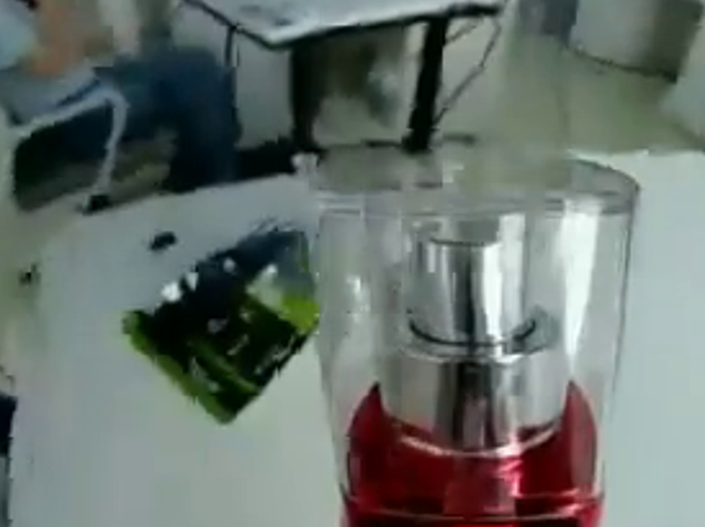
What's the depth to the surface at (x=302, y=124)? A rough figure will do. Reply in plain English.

Depth: 1714 millimeters.

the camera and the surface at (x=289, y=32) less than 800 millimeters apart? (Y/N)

Y

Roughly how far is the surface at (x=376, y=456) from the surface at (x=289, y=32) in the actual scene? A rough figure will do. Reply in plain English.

Roughly 446 millimeters.

